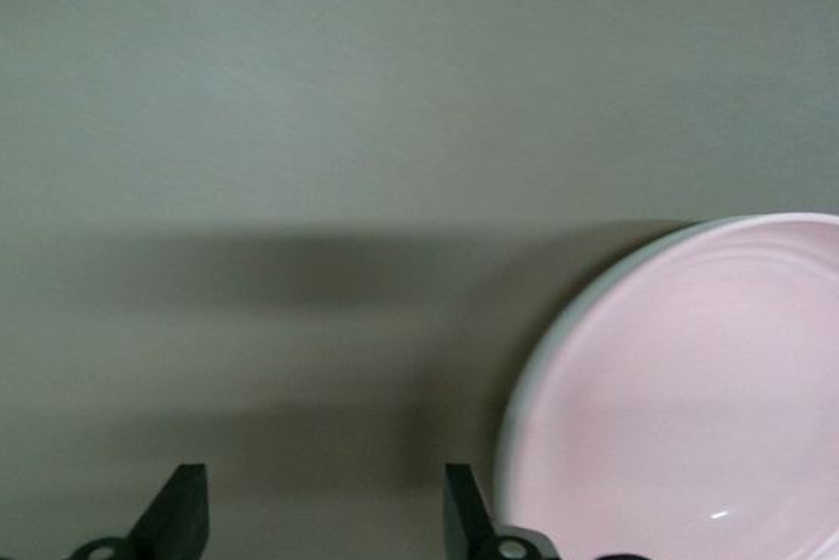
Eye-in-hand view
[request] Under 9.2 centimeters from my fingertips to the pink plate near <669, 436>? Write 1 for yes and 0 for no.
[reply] 0
